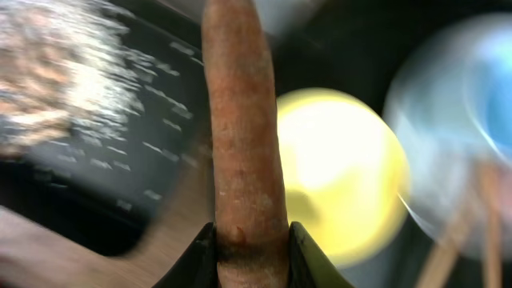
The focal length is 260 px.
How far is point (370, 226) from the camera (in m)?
0.191
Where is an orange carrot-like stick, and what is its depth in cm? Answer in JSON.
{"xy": [251, 221], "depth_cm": 8.1}
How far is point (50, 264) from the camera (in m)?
0.239
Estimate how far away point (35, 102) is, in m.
0.214
